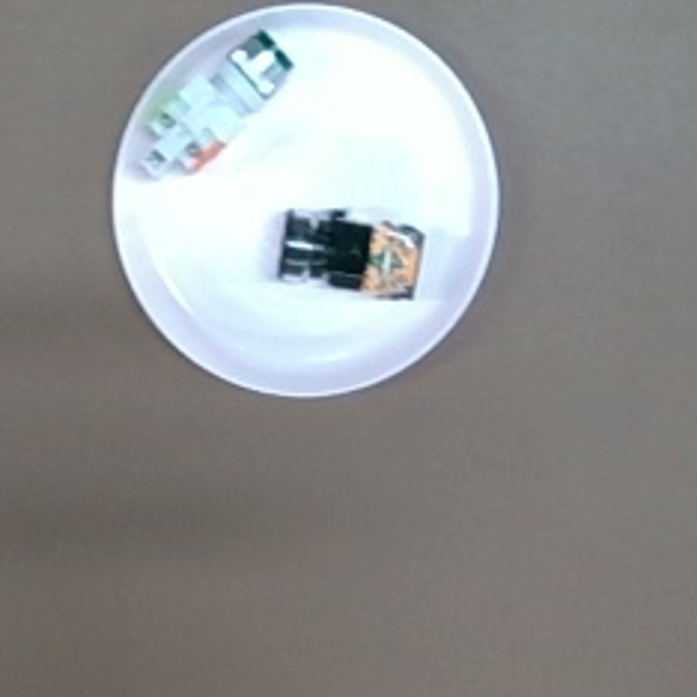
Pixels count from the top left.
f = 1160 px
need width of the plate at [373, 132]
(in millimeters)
That'd be about 185 mm.
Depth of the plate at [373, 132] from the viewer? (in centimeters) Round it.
Approximately 55 cm.
